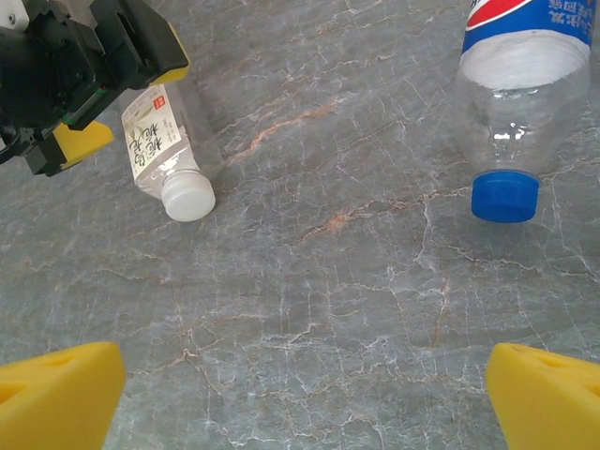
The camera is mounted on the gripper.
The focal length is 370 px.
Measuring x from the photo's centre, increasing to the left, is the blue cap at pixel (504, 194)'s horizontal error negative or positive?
negative
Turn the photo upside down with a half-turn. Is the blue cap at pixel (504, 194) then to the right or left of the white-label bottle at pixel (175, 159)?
left
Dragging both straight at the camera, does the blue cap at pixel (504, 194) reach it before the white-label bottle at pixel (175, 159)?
yes
